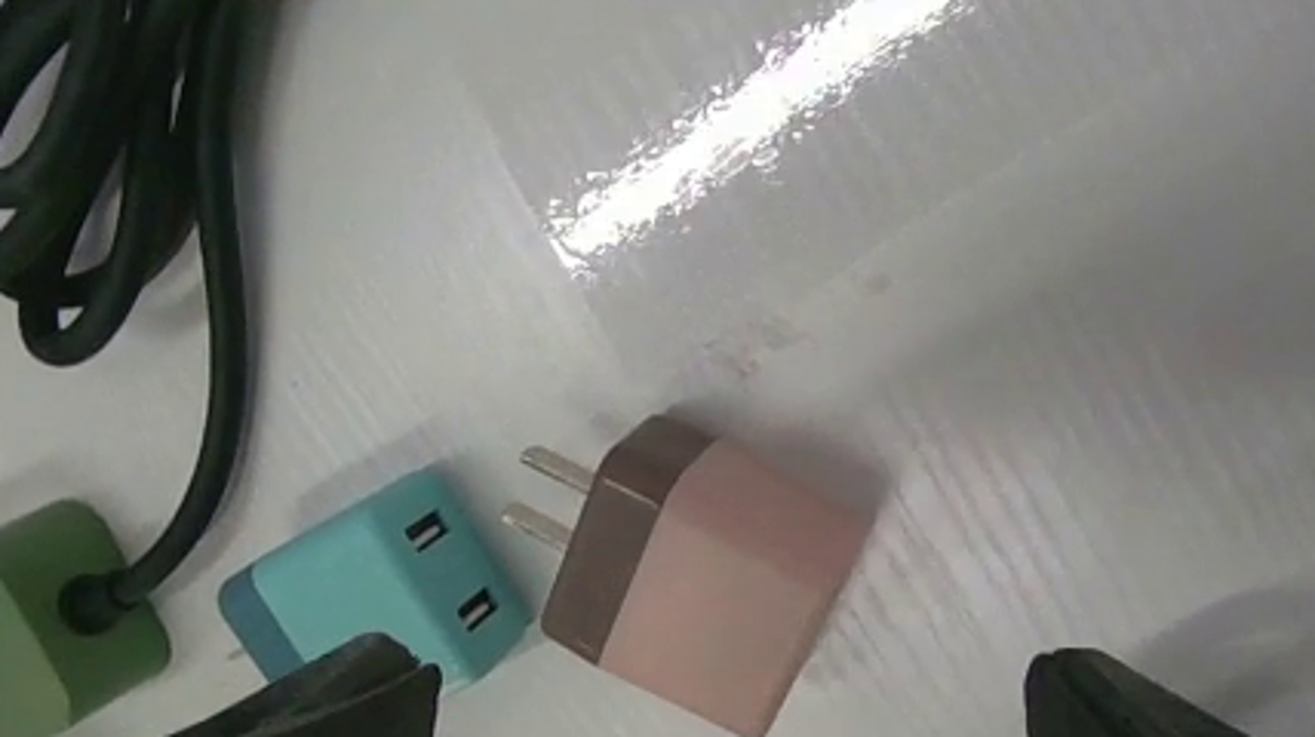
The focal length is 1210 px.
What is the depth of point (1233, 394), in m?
0.185
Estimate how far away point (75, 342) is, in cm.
22.2
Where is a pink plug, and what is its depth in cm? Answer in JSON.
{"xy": [708, 575], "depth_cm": 19.6}
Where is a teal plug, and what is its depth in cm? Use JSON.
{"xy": [385, 584], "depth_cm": 21.8}
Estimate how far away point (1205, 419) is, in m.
0.188
